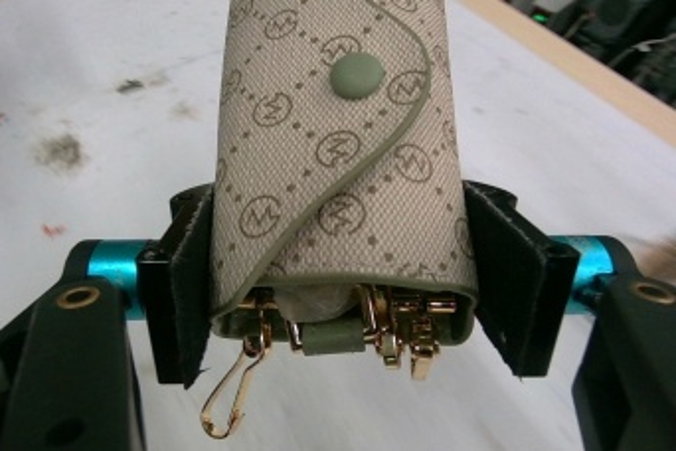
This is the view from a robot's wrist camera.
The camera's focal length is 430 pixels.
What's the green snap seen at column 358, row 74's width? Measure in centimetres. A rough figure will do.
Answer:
About 1 centimetre across.
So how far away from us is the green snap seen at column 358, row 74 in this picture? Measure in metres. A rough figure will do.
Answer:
The camera is 0.09 metres from the green snap seen at column 358, row 74.
